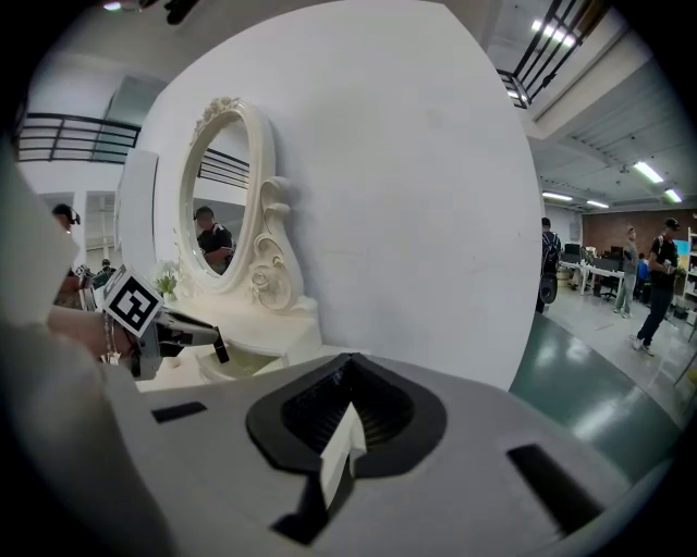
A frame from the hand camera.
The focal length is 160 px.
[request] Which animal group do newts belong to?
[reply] Amphibians
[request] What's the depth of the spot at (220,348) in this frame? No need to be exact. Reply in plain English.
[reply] Maybe 249 mm.
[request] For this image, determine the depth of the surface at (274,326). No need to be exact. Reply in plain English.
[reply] I'd estimate 332 mm.
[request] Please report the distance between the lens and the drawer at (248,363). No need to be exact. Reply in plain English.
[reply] 301 mm, roughly.
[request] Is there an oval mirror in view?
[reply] Yes, there is an oval mirror with an ornate pale frame.
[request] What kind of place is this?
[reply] A large indoor workspace
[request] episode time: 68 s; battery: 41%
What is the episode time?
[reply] 68 s
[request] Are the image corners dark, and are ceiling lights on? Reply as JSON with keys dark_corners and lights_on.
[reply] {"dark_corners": true, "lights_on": true}
